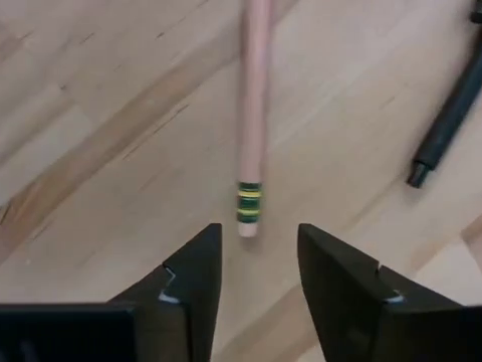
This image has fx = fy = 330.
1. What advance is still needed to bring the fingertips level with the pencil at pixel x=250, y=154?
Estimated 15 millimetres.
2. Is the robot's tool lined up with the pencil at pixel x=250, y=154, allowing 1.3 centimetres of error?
no
